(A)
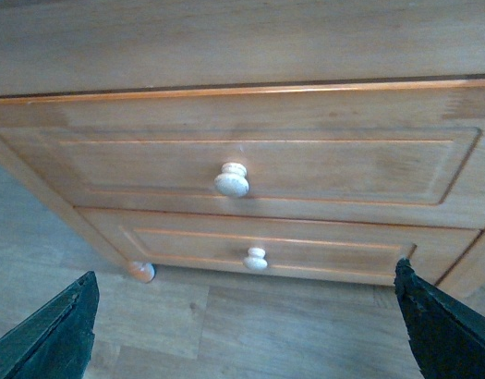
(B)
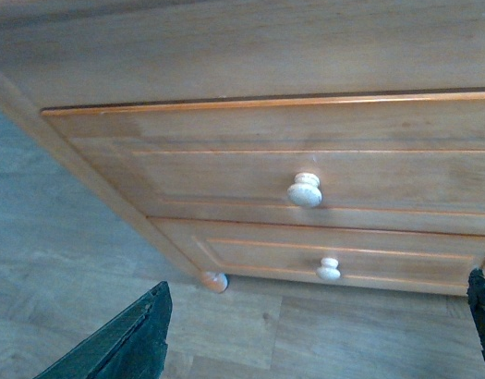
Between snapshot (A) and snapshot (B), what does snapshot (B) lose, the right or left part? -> right
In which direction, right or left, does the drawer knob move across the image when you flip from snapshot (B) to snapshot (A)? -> left
